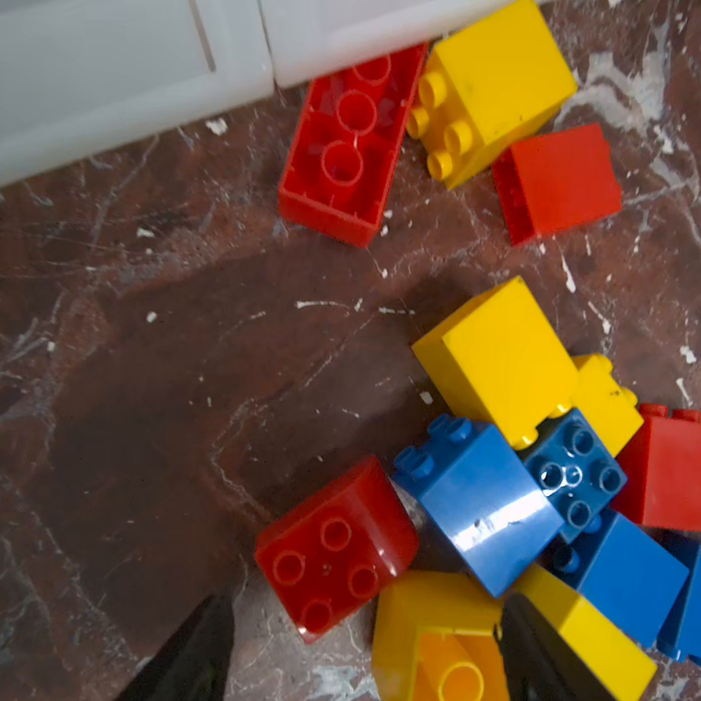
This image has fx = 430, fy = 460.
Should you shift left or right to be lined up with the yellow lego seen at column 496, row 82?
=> right
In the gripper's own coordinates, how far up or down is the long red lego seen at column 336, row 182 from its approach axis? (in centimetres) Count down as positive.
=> -7.9
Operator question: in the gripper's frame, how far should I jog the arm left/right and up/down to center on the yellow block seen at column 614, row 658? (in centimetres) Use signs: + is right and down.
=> (6.8, 2.8)
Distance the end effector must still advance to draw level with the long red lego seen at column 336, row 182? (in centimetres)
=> 7.9
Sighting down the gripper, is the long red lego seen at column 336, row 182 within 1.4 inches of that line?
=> No.
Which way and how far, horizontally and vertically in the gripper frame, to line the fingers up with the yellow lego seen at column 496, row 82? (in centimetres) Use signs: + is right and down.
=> (4.0, -10.4)
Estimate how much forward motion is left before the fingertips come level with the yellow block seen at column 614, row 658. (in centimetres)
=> 0.8
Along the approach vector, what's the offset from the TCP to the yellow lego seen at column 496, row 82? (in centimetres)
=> 9.2
